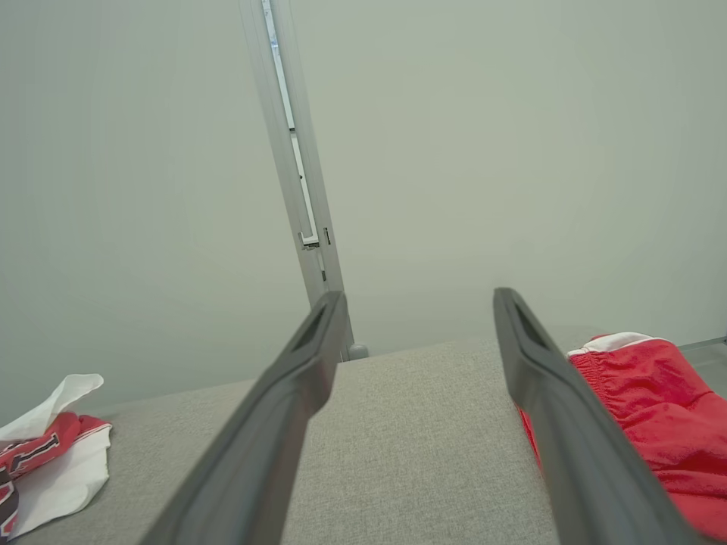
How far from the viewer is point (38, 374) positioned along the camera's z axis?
0.805 metres

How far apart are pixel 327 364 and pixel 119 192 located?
77.5 cm

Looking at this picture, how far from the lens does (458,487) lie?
278 mm

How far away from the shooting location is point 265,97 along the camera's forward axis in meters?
0.674

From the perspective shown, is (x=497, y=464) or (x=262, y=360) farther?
(x=262, y=360)

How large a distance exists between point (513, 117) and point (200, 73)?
566mm

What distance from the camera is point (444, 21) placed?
2.103ft

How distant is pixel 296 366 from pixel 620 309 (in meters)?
0.948

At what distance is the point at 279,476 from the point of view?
6.7 cm

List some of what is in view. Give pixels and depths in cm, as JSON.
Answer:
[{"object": "jersey", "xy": [13, 469], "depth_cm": 34.3}]

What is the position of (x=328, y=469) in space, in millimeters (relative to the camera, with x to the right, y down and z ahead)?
(-30, 167, 319)

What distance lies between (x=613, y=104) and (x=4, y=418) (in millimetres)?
1407

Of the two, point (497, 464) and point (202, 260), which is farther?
point (202, 260)

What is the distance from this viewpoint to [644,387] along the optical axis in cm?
28.7

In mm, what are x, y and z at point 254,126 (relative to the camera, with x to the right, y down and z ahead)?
(-192, -261, 684)

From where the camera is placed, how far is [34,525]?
1.042ft

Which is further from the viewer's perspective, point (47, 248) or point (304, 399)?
point (47, 248)

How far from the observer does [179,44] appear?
0.647m
